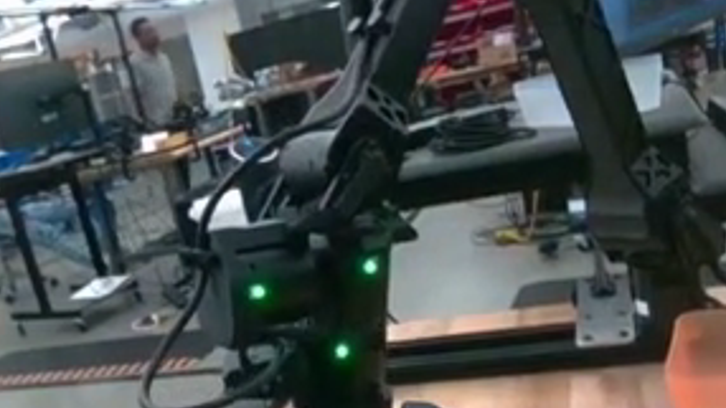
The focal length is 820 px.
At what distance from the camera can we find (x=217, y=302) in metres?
0.510

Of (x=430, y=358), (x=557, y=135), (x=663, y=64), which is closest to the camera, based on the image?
(x=430, y=358)

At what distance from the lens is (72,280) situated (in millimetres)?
4894

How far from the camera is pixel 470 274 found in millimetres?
3667

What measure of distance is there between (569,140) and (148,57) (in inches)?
190.65

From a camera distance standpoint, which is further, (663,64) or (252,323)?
(663,64)

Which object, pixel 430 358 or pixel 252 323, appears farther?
pixel 430 358

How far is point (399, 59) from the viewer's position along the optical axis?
0.563 metres

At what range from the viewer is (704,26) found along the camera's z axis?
133.2cm

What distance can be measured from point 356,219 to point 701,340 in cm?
29.3

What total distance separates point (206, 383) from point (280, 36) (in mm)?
3106

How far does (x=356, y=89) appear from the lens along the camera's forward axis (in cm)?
55.9

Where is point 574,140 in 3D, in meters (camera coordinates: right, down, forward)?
(0.264, -0.077, 1.096)

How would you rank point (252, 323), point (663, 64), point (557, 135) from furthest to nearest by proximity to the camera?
point (663, 64), point (557, 135), point (252, 323)

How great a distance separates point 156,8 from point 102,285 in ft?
7.106

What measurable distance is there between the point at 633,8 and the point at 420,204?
1.164 feet

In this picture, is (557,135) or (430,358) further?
(557,135)

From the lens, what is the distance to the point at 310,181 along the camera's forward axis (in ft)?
1.753

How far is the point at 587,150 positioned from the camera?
27.59 inches

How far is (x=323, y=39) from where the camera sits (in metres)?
5.512

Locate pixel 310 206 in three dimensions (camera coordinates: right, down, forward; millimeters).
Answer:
(-35, 2, 528)

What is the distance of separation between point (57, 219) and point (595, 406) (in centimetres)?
463.9

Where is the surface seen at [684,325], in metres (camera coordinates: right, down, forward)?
(0.239, 0.093, 0.644)
